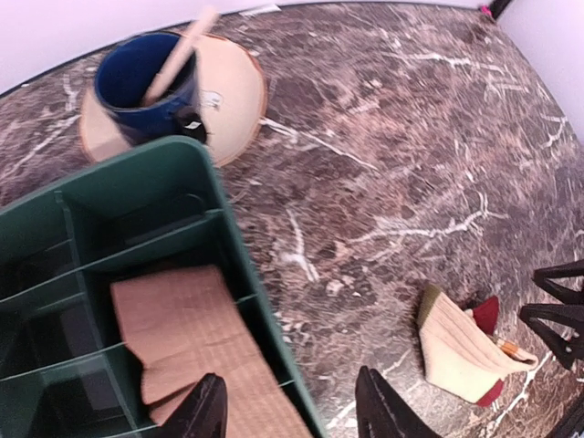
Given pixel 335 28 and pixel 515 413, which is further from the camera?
pixel 335 28

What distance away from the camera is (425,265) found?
11.59 inches

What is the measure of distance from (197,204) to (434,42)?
444mm

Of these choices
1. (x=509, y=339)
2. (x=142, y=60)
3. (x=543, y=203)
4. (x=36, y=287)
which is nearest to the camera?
(x=36, y=287)

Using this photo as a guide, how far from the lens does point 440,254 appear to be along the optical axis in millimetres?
300

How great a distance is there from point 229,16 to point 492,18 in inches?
23.00

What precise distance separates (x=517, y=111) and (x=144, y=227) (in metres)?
0.56

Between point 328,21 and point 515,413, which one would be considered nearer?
point 515,413

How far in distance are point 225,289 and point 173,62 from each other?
184mm

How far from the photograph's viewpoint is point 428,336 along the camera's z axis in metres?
0.26

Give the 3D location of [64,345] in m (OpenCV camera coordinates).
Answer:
(-0.202, 0.115, 0.223)

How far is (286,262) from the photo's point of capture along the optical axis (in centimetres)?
27.7

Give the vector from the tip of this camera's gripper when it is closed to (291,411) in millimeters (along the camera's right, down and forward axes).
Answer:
(2, 61, 72)

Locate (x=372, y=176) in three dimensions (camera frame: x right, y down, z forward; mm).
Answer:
(92, -45, 315)

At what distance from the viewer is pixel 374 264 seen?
0.29 meters

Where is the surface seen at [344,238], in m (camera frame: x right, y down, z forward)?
(0.056, 0.017, 0.291)

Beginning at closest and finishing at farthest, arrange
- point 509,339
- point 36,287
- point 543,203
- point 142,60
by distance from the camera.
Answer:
point 36,287
point 142,60
point 509,339
point 543,203

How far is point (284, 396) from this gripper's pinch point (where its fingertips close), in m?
0.09

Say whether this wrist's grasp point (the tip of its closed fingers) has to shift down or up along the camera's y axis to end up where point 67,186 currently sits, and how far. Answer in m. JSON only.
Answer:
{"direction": "up", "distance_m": 0.076}

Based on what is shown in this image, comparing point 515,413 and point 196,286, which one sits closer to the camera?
point 196,286

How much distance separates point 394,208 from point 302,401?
21.1 centimetres

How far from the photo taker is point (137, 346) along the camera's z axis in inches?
7.04

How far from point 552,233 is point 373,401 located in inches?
17.76

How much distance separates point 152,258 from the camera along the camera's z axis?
0.749 feet

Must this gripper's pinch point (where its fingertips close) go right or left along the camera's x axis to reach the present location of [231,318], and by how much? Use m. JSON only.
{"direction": "left", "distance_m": 0.035}

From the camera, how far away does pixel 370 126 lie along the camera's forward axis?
0.34 metres

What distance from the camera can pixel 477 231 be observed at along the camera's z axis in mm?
316
